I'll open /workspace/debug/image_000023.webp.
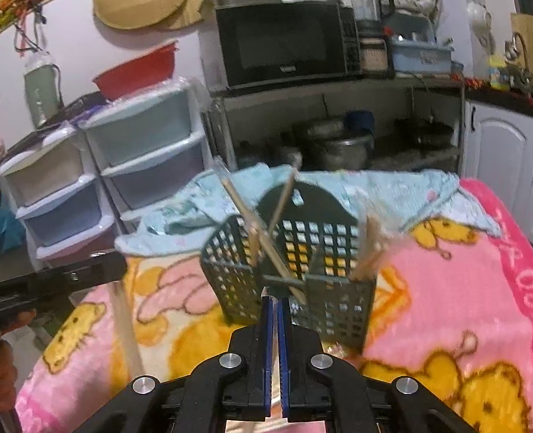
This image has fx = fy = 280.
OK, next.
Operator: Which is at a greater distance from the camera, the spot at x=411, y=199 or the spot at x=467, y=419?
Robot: Looks like the spot at x=411, y=199.
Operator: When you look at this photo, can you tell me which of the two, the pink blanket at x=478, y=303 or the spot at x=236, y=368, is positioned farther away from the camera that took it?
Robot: I think the pink blanket at x=478, y=303.
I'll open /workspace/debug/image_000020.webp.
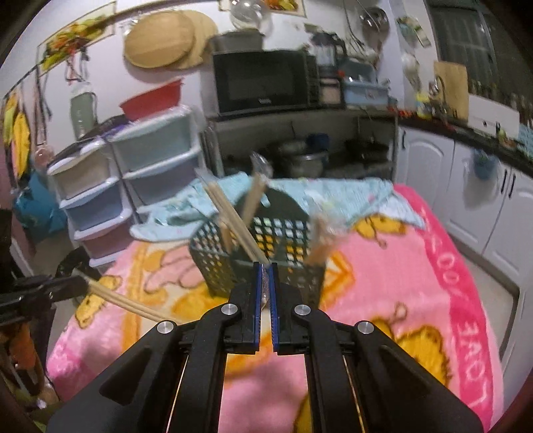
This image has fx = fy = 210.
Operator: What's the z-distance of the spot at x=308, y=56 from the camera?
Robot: It's about 658 mm away.
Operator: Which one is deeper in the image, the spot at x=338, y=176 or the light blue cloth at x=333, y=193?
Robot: Farther: the spot at x=338, y=176
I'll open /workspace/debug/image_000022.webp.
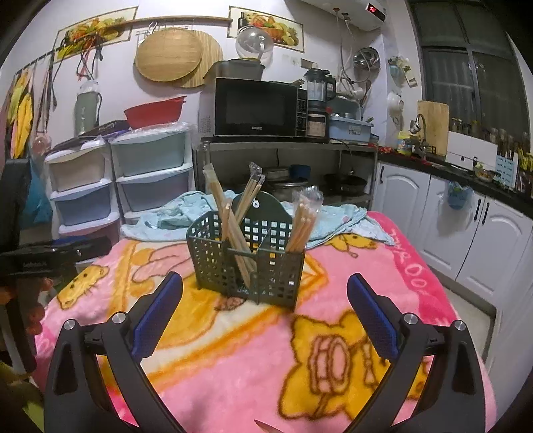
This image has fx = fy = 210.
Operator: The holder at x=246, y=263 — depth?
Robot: Estimated at 286 mm.
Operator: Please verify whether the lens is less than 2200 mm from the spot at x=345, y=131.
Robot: yes
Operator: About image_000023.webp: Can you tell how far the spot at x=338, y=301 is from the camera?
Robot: Estimated at 233 mm.
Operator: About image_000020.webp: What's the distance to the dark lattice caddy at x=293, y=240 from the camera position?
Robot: That's 280 mm.
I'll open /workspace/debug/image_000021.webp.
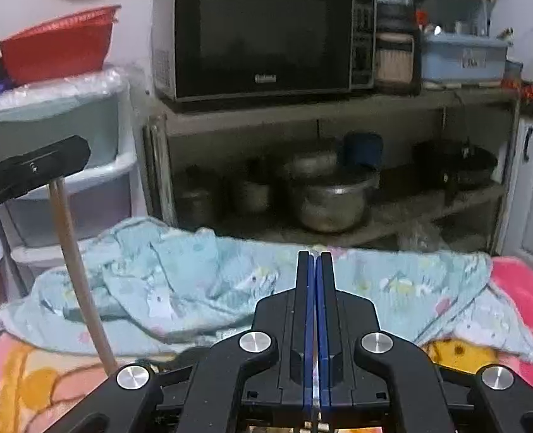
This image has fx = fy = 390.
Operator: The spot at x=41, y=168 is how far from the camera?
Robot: 173 mm, roughly.
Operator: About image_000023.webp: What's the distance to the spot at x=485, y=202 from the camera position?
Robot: Depth: 443 mm.
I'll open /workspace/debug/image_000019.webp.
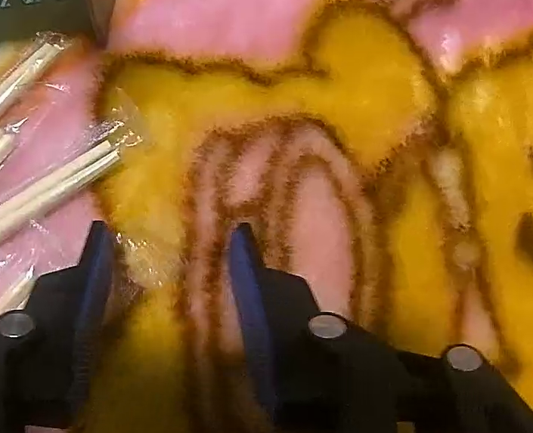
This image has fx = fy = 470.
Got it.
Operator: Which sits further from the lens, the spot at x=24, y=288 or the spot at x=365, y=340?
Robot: That's the spot at x=24, y=288.
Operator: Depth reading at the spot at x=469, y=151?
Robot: The depth is 135 mm.
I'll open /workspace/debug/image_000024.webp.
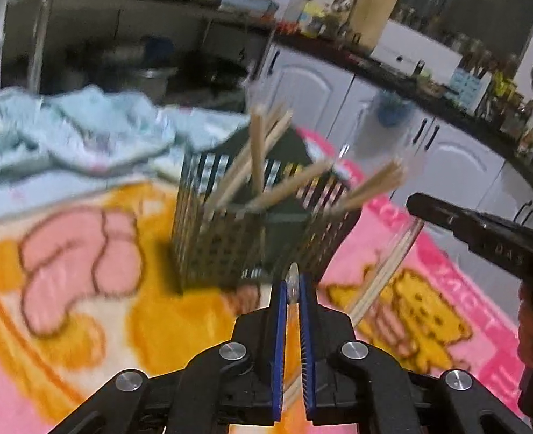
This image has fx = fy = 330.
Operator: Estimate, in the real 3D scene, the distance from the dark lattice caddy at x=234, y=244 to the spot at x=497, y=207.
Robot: Just about 1339 mm.
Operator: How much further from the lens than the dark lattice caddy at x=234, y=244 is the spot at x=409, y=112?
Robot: Something like 992 mm.
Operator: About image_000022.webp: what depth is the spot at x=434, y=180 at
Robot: Somewhere near 909 mm.
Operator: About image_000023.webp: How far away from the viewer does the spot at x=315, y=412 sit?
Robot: It's 61 mm away.
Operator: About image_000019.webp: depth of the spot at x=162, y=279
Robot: Depth: 124 mm.
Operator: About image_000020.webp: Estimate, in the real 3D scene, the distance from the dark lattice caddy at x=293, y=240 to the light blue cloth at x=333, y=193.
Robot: It comes to 277 mm.
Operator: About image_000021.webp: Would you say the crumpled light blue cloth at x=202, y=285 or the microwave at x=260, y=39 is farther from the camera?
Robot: The microwave is deeper.
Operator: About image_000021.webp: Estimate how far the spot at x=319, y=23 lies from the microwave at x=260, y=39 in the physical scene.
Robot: Somewhere around 135 mm.
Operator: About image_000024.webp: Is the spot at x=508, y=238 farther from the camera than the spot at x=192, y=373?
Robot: yes
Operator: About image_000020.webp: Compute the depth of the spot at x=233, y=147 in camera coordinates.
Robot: It's roughly 1081 mm from the lens.
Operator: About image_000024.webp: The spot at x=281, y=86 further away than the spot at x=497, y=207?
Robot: yes
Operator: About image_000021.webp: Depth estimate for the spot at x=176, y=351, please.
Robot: About 460 mm.
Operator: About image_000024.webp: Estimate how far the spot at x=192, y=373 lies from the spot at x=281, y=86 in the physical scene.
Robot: Around 1570 mm.
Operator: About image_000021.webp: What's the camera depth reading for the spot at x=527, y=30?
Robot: It's roughly 1181 mm from the lens.
